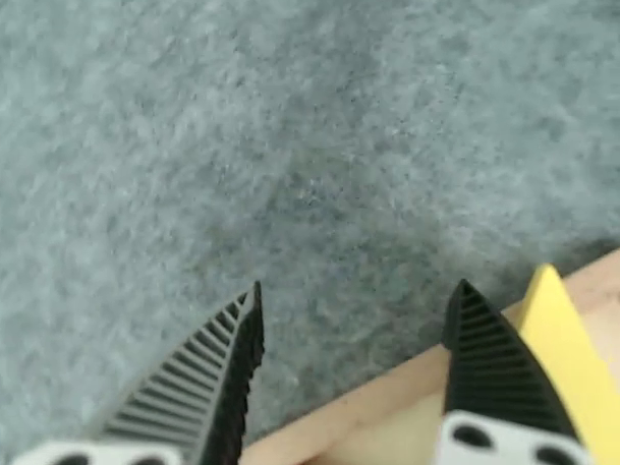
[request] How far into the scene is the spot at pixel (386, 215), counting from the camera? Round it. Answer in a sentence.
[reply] The camera is separated from the spot at pixel (386, 215) by 5in.
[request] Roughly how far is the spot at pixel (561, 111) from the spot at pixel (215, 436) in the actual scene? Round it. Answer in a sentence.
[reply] The segment joining the spot at pixel (561, 111) and the spot at pixel (215, 436) has a length of 5in.
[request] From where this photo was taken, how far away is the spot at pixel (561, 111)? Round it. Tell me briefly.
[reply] The depth of the spot at pixel (561, 111) is 5in.
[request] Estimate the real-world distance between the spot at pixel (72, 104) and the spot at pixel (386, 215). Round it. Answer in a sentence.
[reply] The distance separating the spot at pixel (72, 104) and the spot at pixel (386, 215) is roughly 4in.
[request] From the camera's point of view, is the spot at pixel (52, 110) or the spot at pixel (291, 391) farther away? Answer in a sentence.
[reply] Out of the spot at pixel (291, 391) and the spot at pixel (52, 110), the one further from the camera is the spot at pixel (52, 110).
